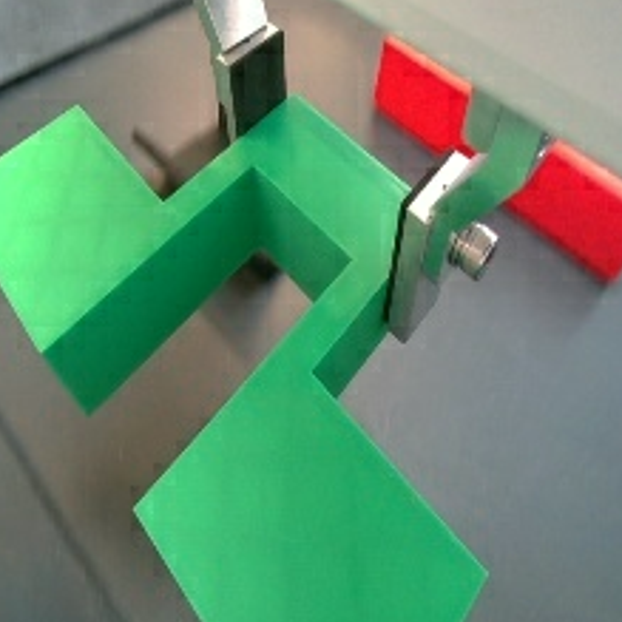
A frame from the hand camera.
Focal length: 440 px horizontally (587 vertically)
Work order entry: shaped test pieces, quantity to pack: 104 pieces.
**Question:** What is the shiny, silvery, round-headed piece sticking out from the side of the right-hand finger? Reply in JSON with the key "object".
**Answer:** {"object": "screw or bolt"}

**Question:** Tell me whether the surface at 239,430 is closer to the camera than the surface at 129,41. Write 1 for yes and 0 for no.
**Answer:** 1

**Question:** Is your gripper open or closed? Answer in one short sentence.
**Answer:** The gripper's fingers are apart, partly closed around something between them.

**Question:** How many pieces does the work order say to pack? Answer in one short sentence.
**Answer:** The work order says to pack 104 pieces.

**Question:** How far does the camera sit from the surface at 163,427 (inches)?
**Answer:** 10.0 inches.

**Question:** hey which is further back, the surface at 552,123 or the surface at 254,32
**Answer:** The surface at 254,32.

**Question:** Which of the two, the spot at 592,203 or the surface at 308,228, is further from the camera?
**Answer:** The spot at 592,203.

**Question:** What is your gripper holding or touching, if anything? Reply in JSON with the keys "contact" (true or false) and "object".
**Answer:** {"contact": true, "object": "green angular block"}

